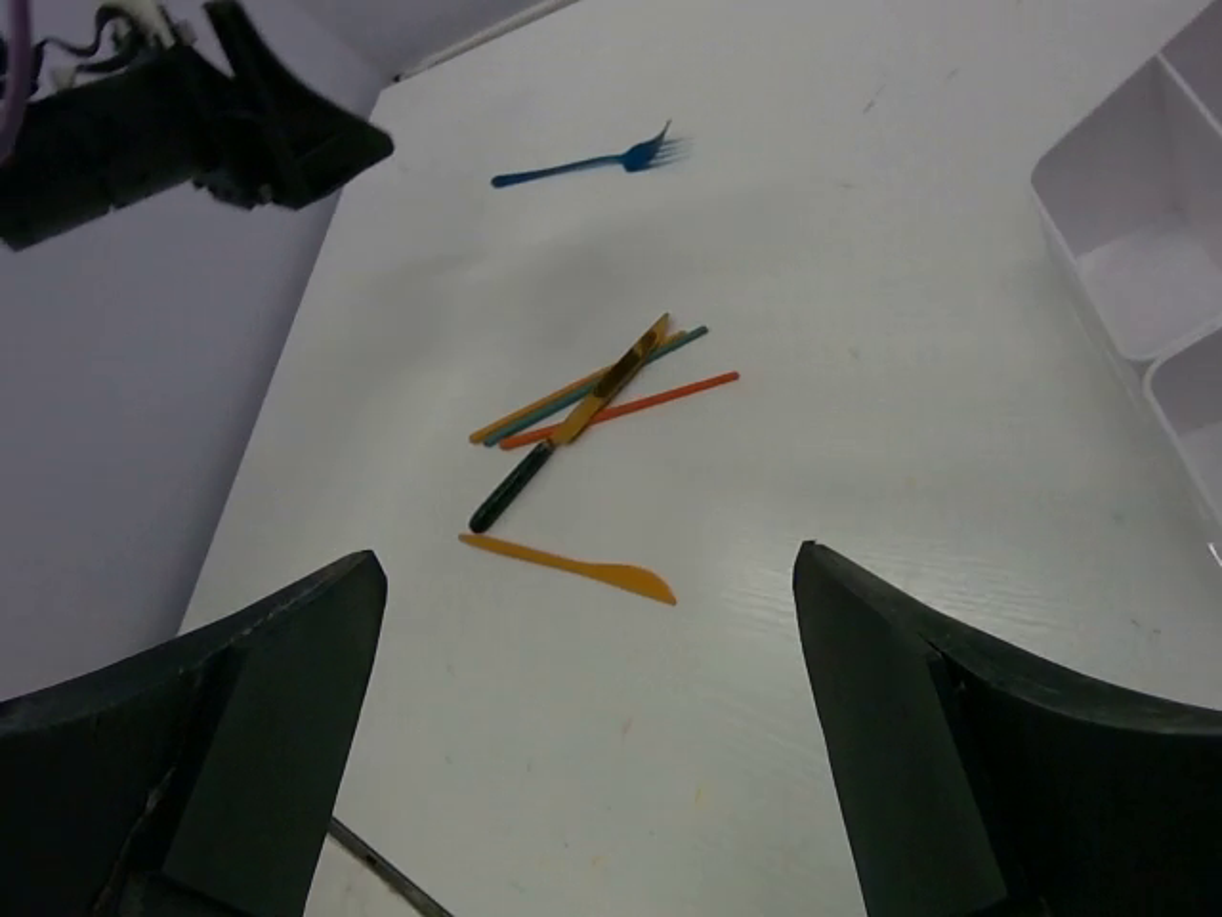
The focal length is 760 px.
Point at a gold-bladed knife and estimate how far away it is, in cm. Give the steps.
Location: (617, 377)
Edge pixels: (472, 529), (667, 325)
Span in the image = √((667 − 472)² + (529 − 325)²) = 282 px
Physical span ≈ 18.9 cm
Depth = focal length × physical span / span in the image = 760 × 18.9 / 282 = 50.9 cm
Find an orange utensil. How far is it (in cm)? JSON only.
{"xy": [638, 581], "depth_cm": 42.1}
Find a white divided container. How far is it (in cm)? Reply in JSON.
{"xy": [1131, 186], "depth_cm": 28.5}
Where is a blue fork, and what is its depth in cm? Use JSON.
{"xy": [659, 151], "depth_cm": 52.2}
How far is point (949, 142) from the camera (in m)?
0.38
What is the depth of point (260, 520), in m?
0.73
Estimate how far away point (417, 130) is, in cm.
78.1
